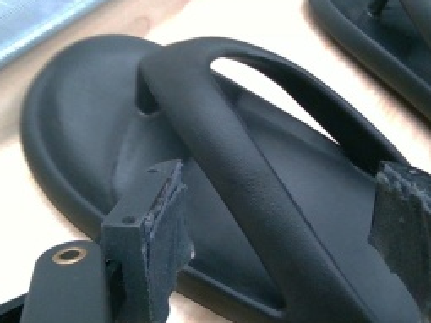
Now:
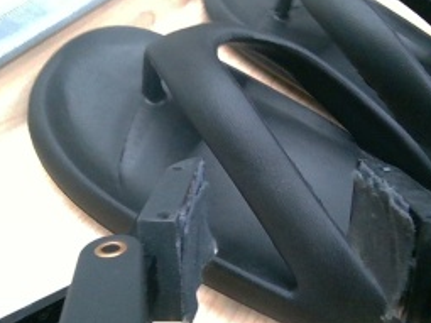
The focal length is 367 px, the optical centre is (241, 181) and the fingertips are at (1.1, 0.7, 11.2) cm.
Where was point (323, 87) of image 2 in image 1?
[318, 104]
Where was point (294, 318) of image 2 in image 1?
out of view
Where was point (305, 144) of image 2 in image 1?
[297, 157]
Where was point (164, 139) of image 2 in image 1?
[158, 152]
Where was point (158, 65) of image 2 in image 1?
[148, 77]
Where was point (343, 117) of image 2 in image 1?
[337, 133]
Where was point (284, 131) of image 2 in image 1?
[277, 144]
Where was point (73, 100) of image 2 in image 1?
[65, 112]
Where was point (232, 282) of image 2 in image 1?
[218, 298]
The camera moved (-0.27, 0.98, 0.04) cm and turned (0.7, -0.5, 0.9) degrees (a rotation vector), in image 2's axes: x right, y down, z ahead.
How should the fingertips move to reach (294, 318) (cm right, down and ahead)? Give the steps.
Match in image 1: out of view, so can't triangulate
Depth ~ 15.1 cm
Right of the camera = (x - centre x) * depth / focal length = (294 - 241) * 15.1 / 367 = 2.2 cm
Down from the camera = (y - centre y) * depth / focal length = (318 - 181) * 15.1 / 367 = 5.6 cm
Offset = (right, down, depth) - fingertips = (2.2, 5.6, 15.1) - (1.1, 0.7, 11.2) = (1.1, 4.9, 3.9) cm
Would closing now pinch that exact spot? no
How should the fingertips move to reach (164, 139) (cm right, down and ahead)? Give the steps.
Match in image 1: (158, 152)
Lens distortion: small
Corrected for the turn = (158, 152) rotated by (-0.7, 0.5, -0.9) degrees = (161, 158)
Disparity in y = 158 - 139 = 19 px
Pixels from centre = 158 - 181 = -23 px
Depth = (focal length * move down - pixels from centre * move ahead) / disparity = (367 * 0.98 - (-23) * 0.04) / 19 = (359.66 - (-0.92)) / 19 = 360.58 / 19 = 19.0 cm
Right of the camera = (x - centre x) * depth / focal length = (164 - 241) * 19.0 / 367 = -4.0 cm
Down from the camera = (y - centre y) * depth / focal length = (139 - 181) * 19.0 / 367 = -2.2 cm
Offset = (right, down, depth) - fingertips = (-4.0, -2.2, 19.0) - (1.1, 0.7, 11.2) = (-5.1, -2.9, 7.8) cm
Would closing now pinch that exact spot? no
